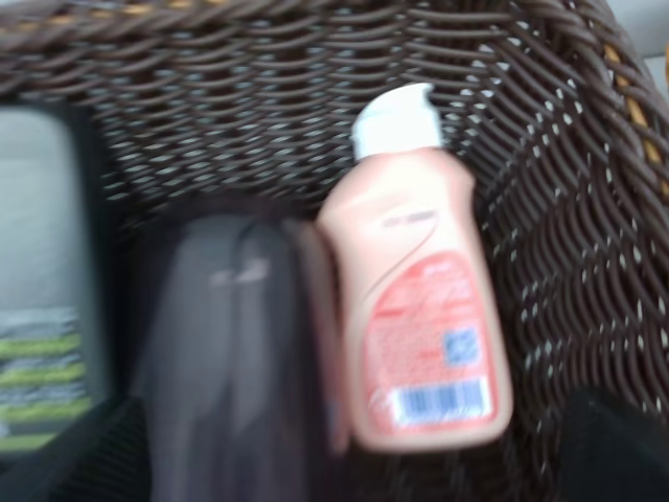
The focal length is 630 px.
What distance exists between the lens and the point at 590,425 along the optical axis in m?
0.11

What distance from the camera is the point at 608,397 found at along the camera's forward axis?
111 millimetres

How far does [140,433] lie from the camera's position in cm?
11.5

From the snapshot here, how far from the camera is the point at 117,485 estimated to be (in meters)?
0.10

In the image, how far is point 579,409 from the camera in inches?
4.48

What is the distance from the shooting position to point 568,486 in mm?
121

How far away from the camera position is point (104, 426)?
0.10m

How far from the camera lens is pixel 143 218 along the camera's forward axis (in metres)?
0.28
